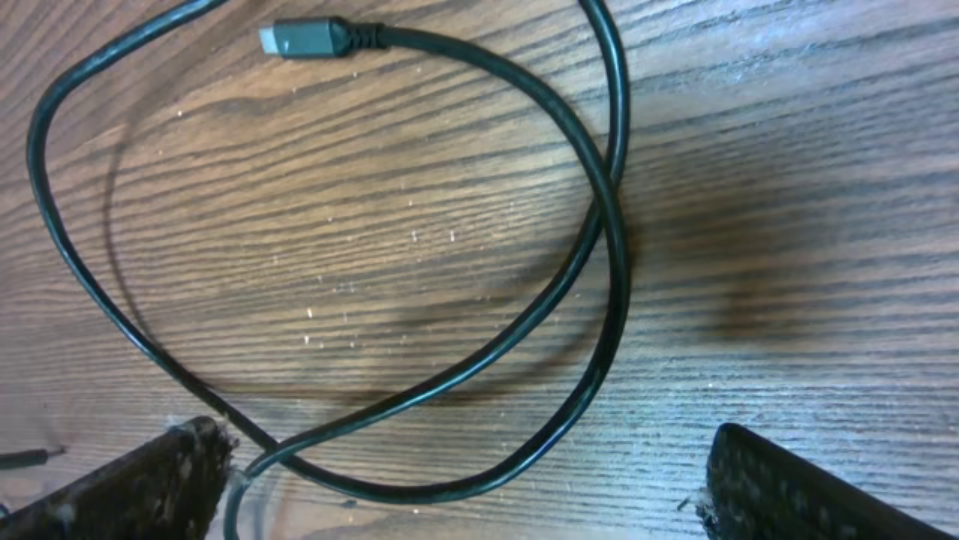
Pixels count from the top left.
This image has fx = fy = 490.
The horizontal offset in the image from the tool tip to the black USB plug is 5 cm left.
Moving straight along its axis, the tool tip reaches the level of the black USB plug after 8 cm.
